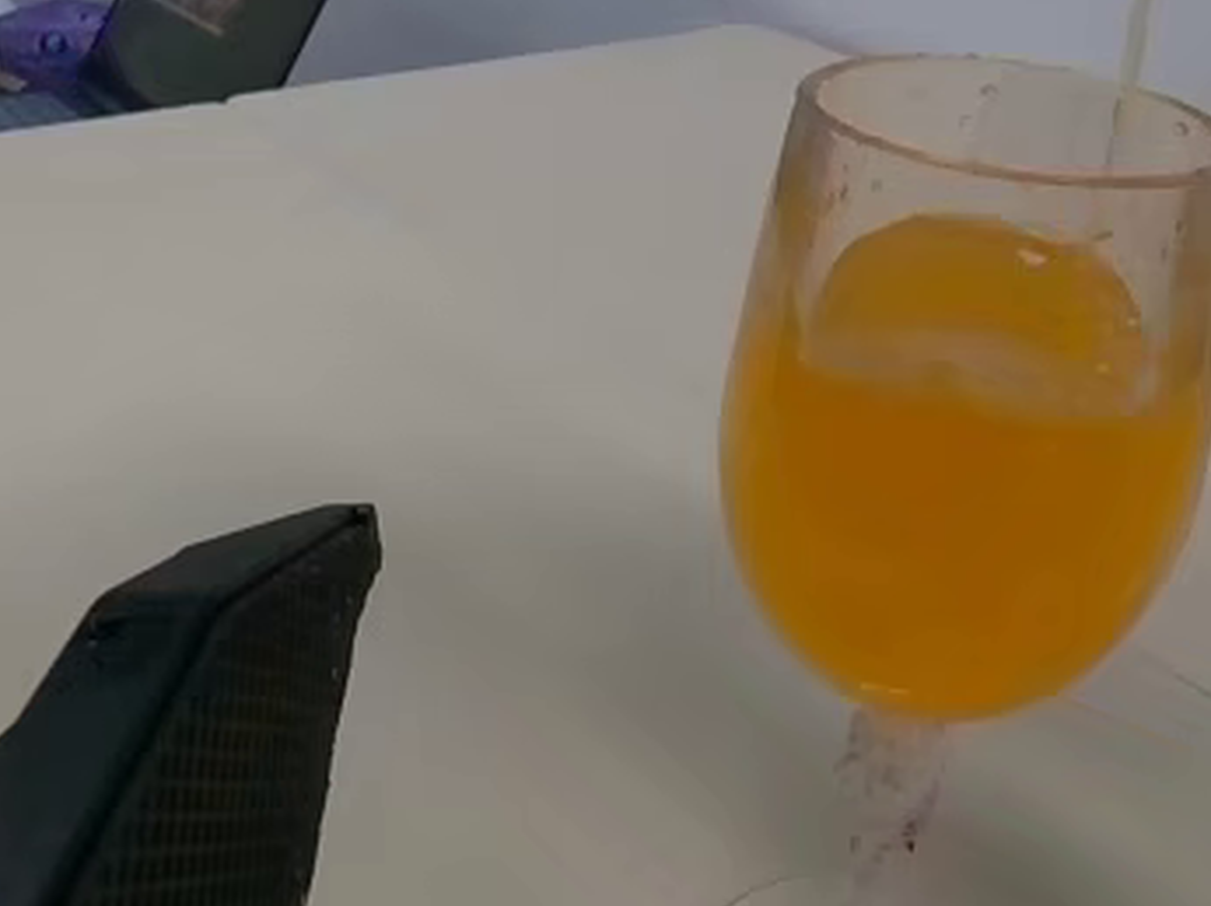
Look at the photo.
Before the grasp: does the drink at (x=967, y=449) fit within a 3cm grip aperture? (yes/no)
no
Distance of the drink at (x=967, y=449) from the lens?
Estimated at 18.8cm.
